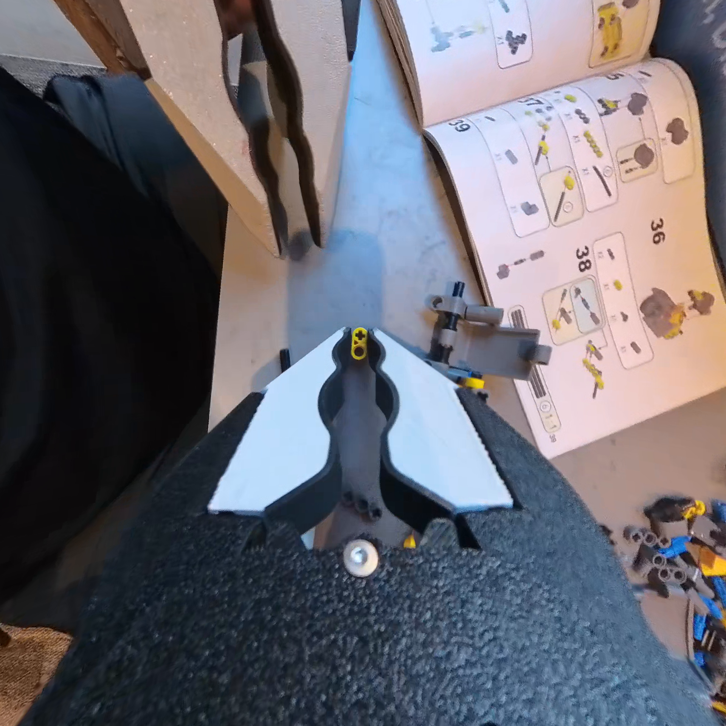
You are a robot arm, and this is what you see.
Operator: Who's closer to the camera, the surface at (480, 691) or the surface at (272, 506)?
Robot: surface at (480, 691)
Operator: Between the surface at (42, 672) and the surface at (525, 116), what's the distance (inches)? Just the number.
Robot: 55.8
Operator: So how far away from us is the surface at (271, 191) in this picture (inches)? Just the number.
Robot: 6.1
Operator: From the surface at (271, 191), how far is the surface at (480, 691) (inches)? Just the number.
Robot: 7.2
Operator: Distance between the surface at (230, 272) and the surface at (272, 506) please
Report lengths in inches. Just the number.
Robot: 4.9
